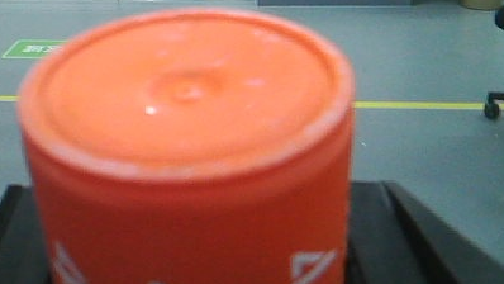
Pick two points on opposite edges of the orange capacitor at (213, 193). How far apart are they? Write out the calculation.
Actual span ≈ 3.9 cm
Edge pixels: (36, 193), (348, 193)
Apparent span = 348 - 36 = 312 px
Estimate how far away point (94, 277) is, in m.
0.075
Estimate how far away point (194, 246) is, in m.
0.070
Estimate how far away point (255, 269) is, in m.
0.073
